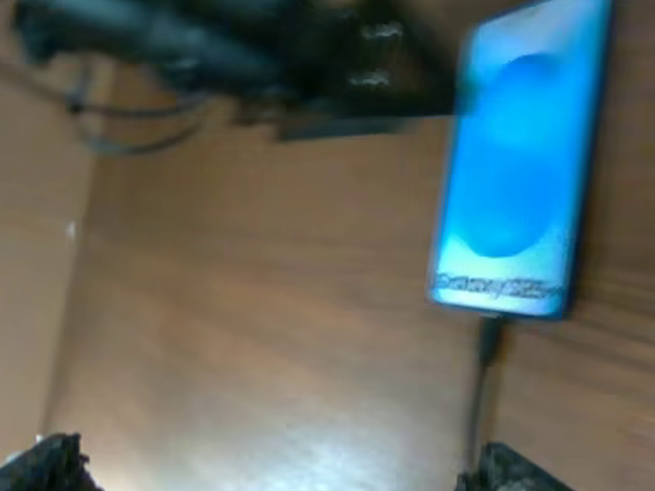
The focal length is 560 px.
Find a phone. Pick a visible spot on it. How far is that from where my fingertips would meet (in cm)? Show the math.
Where the fingertips would meet: pixel (279, 466), depth ≈ 9.5 cm
Phone: pixel (533, 55), depth ≈ 27.8 cm
Forward = object depth - fingertip depth = 27.8 - 9.5 = 18.3 cm
Right of the fingertips ≈ 12.6 cm
Down from the fingertips ≈ -13.8 cm
Distance = √(forward² + right² + down²) = √(18.3² + 12.6² + (-13.8)²) = 26.2 cm
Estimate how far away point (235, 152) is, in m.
0.528
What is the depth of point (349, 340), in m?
0.362
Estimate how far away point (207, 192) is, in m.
0.560
